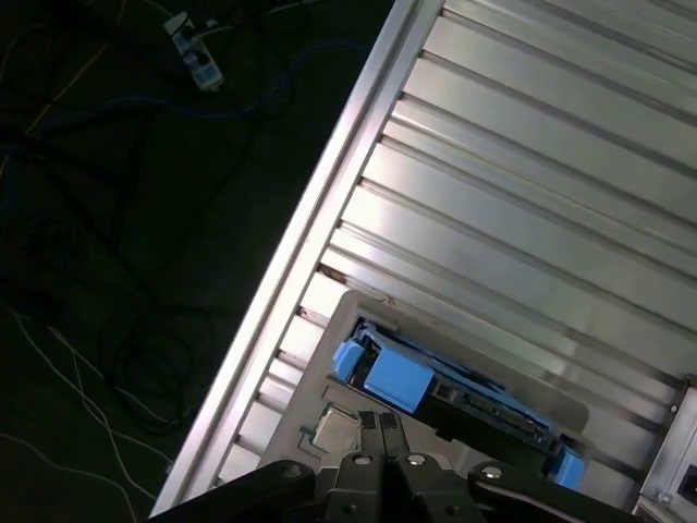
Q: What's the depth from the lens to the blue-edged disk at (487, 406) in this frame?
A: 198 millimetres
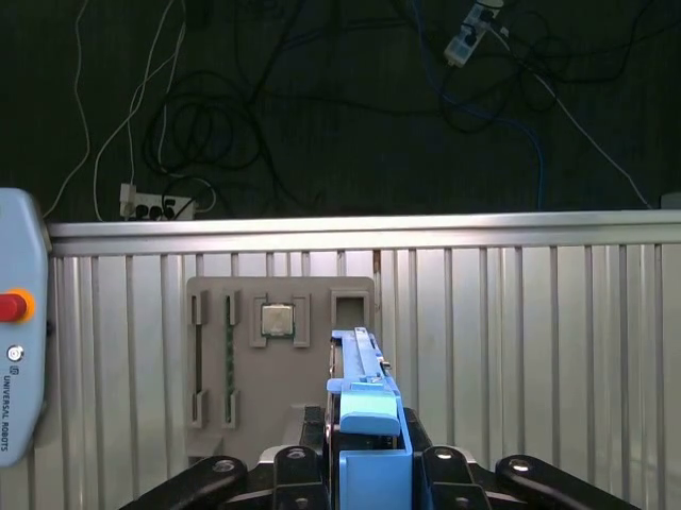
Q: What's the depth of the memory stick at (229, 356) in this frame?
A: 447 millimetres
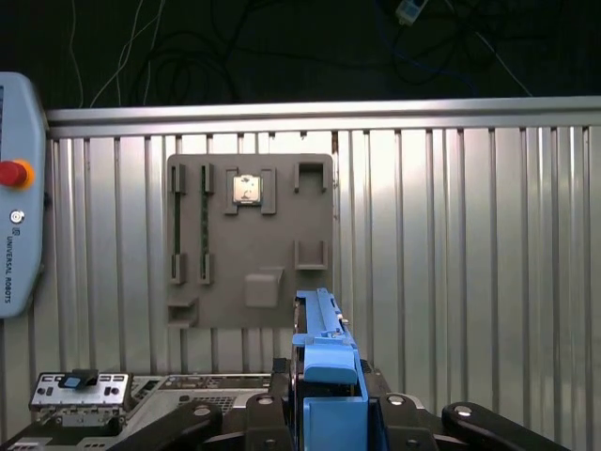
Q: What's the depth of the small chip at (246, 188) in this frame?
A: 447 millimetres
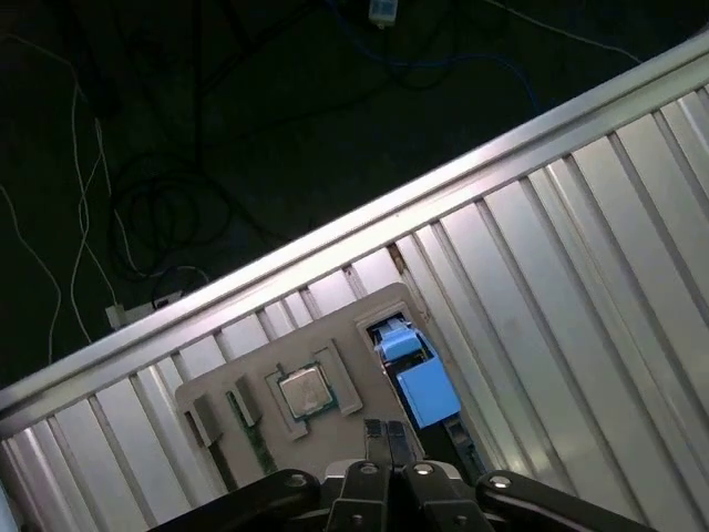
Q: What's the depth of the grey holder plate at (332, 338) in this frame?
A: 347 millimetres
